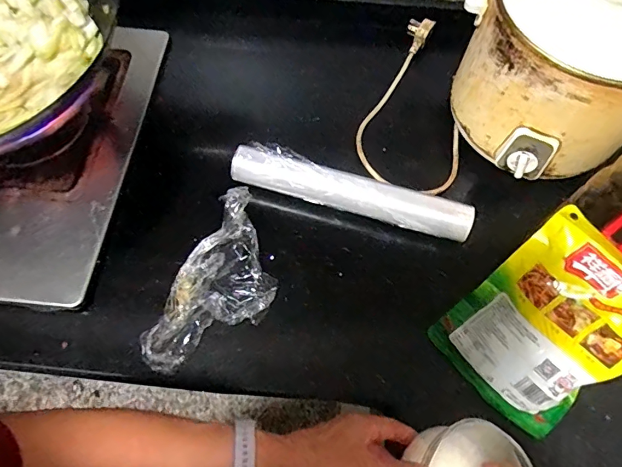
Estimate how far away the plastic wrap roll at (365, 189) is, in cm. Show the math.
Opposite edges: (231, 159), (472, 227)
True span ~ 31.6 cm
Span in pixels = sqrt((472 - 231)**2 + (227 - 159)**2) = 250 px
Focal length ~ 440 px
Depth = focal length * true span / span in pixels = 440 * 31.6 / 250 = 55.6 cm
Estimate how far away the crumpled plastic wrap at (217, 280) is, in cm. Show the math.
Opposite edges: (248, 188), (146, 364)
True span ~ 24.2 cm
Span in pixels = sqrt((248 - 146)**2 + (364 - 188)**2) = 203 px
Depth = focal length * true span / span in pixels = 440 * 24.2 / 203 = 52.5 cm
